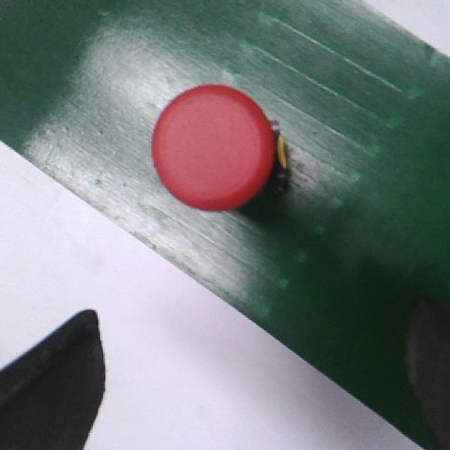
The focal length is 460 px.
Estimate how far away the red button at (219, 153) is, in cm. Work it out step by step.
Real span ≈ 3.3 cm
Opposite edges: (169, 103), (258, 191)
Apparent span = √((258 - 169)² + (191 - 103)²) = 125 px
Depth = focal length × real span / apparent span = 460 × 3.3 / 125 = 12.1 cm
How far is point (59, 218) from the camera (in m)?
0.286
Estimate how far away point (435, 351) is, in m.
0.101
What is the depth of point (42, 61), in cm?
21.3
